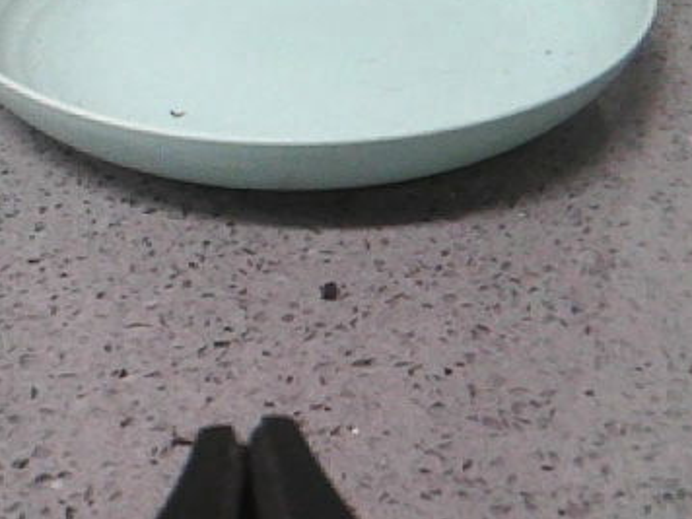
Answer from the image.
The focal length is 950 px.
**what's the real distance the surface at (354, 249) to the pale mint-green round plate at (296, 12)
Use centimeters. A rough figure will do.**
About 12 cm apart.

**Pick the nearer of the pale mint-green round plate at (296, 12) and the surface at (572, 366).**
The surface at (572, 366).

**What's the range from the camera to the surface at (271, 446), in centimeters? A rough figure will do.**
About 10 cm from the camera.

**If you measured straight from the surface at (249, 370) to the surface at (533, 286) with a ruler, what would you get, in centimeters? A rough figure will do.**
Somewhere around 7 cm.

